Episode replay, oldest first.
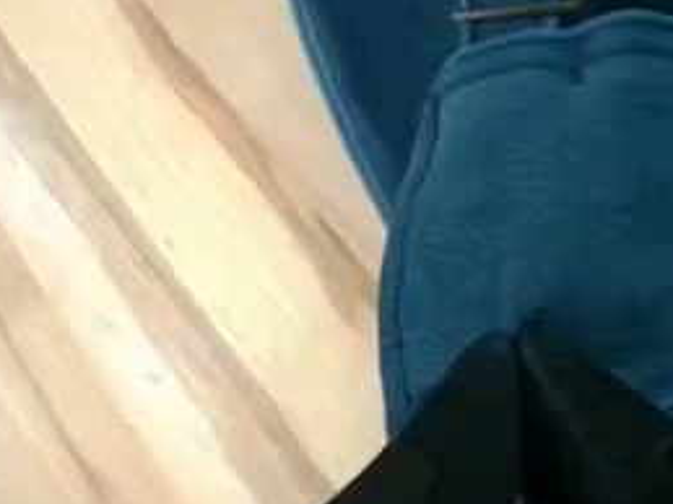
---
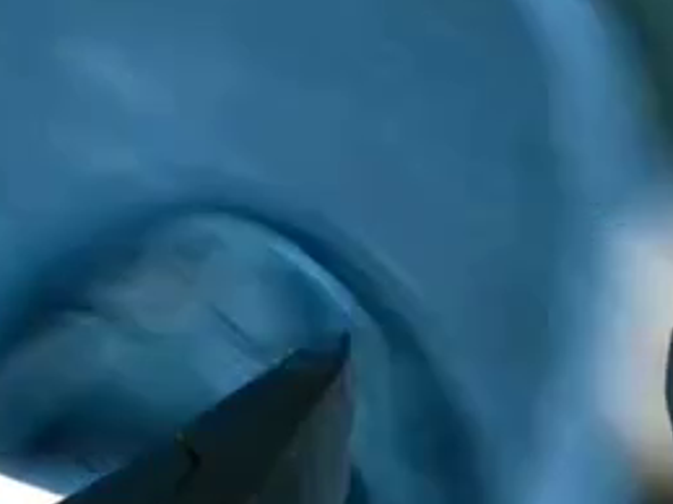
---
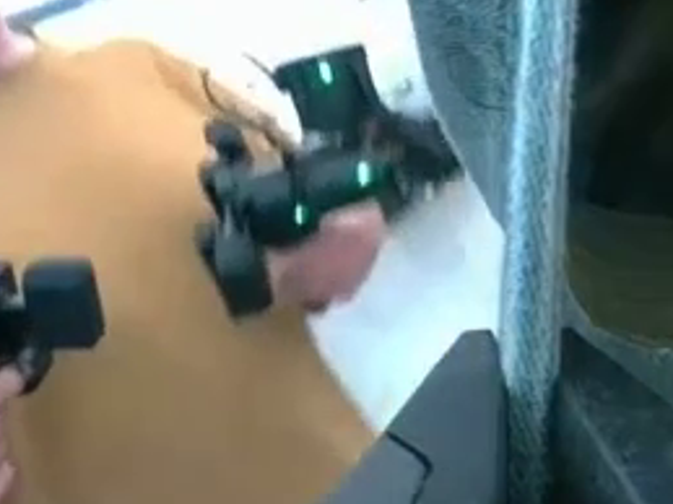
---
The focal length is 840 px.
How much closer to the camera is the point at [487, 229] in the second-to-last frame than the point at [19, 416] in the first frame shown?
14.7 cm

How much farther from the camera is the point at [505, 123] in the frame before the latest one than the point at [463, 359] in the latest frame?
4.5 cm

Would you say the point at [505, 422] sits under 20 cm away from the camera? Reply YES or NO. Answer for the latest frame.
YES

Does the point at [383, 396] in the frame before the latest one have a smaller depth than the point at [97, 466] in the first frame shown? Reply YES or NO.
YES

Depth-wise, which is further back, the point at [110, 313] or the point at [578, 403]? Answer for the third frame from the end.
The point at [110, 313]

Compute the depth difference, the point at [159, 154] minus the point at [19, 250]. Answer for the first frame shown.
-3.8 cm

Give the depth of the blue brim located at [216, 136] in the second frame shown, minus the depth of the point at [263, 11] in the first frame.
-6.9 cm

